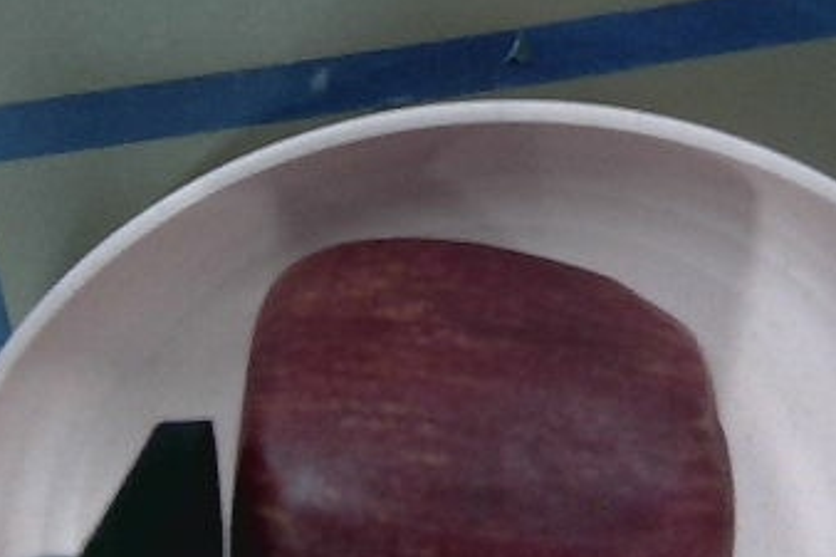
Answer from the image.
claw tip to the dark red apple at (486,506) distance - 0.027 metres
